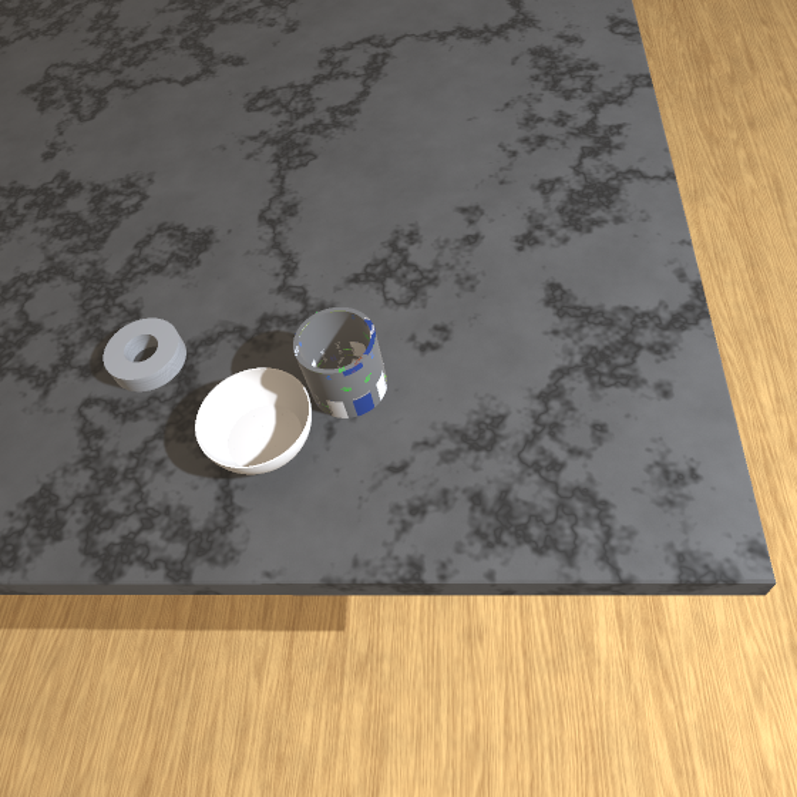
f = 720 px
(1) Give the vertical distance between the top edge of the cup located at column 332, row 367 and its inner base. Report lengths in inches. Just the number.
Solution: 2.4
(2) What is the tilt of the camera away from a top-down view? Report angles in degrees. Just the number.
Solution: 34
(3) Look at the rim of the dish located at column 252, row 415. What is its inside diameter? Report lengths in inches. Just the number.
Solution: 3.6
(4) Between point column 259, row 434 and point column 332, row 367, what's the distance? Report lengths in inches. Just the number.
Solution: 3.4
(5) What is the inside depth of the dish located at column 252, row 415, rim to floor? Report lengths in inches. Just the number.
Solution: 1.3
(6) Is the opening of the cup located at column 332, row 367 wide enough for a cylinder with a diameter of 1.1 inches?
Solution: Yes
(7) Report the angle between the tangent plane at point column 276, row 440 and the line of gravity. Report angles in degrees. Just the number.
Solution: 90
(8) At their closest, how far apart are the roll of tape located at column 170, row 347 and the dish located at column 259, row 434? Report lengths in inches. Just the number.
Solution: 2.8
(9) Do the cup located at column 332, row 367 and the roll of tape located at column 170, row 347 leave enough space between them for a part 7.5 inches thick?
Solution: No
